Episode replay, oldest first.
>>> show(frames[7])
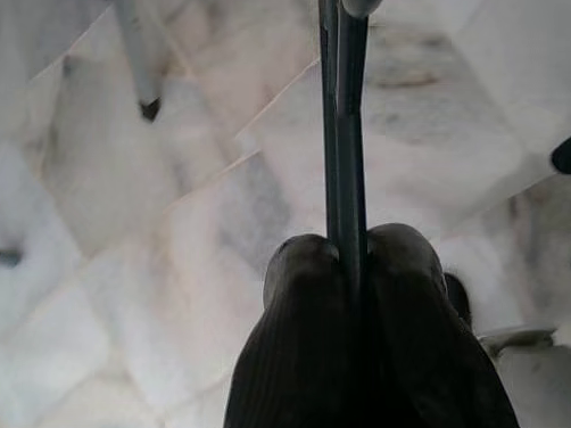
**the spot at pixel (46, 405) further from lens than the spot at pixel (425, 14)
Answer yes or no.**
Yes

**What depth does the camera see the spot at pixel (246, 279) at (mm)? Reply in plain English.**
The depth is 684 millimeters.

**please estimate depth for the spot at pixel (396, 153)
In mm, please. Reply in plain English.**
Roughly 639 millimeters from the viewpoint.

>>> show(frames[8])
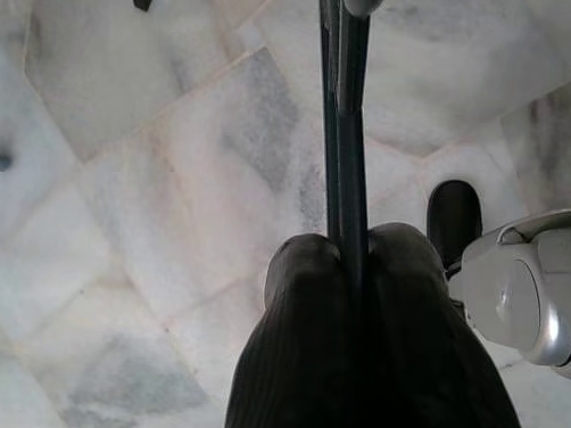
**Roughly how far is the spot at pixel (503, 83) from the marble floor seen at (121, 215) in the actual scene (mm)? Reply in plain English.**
Looks like 576 millimeters.

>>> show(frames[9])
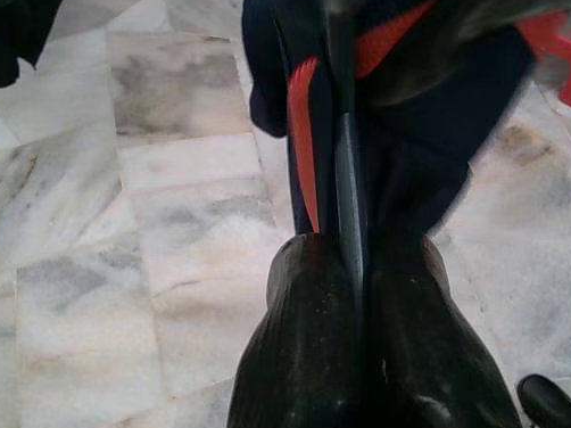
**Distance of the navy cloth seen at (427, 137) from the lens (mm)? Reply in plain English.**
111 millimeters.

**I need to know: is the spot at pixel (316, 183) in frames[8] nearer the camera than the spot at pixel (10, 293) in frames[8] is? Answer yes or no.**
Yes

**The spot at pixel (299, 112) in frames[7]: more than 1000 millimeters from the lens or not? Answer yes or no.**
No

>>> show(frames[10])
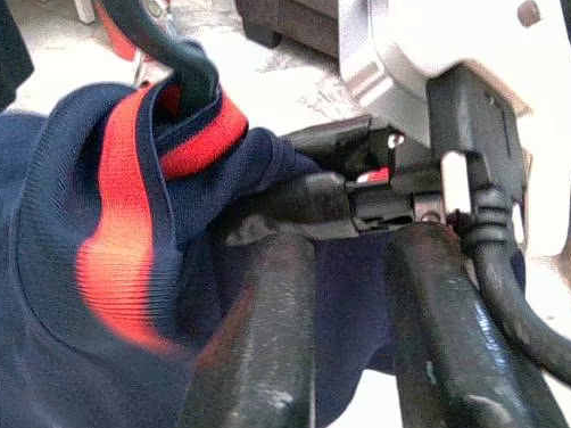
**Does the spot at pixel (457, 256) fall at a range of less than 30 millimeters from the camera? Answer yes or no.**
No

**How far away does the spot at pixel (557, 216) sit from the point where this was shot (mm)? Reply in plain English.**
It's roughly 117 millimeters from the lens.

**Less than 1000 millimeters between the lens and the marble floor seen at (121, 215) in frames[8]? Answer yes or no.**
Yes

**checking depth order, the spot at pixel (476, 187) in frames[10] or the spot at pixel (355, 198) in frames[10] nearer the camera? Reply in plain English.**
the spot at pixel (476, 187) in frames[10]

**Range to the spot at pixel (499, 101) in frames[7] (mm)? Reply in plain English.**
Roughly 609 millimeters from the viewpoint.

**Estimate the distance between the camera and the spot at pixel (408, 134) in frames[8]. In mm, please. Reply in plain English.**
Estimated at 612 millimeters.

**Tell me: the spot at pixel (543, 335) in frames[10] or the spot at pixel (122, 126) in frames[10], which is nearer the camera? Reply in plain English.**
The spot at pixel (543, 335) in frames[10] sits closer.

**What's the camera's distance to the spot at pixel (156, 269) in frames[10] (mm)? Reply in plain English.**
Estimated at 107 millimeters.

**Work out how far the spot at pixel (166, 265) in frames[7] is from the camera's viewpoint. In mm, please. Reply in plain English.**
718 millimeters.

